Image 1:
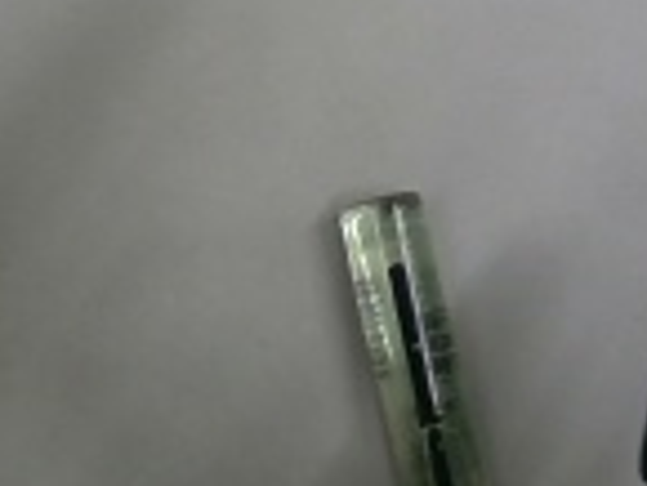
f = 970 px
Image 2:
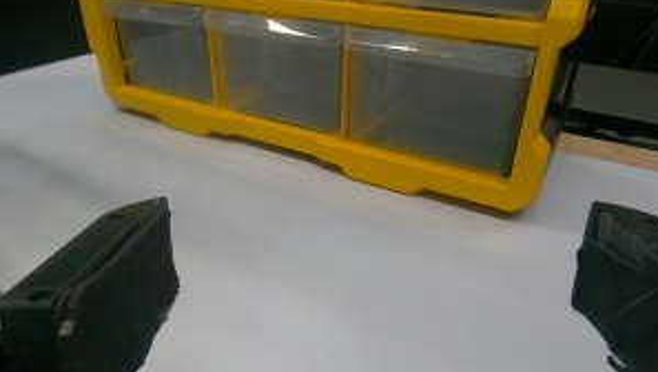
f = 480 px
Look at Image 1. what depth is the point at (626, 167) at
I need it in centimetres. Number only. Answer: 13.2
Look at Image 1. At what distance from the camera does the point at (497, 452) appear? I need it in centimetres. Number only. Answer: 12.9
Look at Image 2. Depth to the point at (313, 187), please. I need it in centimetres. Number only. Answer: 34.4
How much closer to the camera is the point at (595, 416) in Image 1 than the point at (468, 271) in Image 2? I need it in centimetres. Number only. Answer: 13.4
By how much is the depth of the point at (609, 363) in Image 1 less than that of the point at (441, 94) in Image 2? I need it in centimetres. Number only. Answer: 17.4
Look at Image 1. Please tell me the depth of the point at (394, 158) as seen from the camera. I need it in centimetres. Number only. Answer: 13.0
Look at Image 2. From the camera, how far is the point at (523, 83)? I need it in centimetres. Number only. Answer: 27.4
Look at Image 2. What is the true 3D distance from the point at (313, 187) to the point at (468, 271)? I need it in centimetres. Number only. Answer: 12.7
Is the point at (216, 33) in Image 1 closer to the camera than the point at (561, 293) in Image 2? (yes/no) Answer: yes
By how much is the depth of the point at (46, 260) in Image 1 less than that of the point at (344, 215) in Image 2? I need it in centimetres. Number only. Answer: 18.5
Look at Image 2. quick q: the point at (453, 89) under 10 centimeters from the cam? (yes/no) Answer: no
